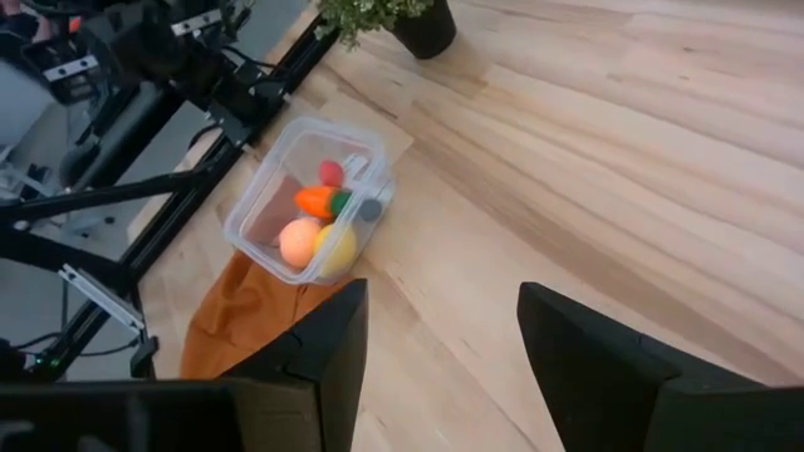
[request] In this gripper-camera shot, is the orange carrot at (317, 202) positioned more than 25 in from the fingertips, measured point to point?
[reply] nope
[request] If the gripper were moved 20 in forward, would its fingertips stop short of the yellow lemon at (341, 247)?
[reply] nope
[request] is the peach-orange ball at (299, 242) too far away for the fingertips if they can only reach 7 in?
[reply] yep
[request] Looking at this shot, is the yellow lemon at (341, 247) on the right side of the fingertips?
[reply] nope
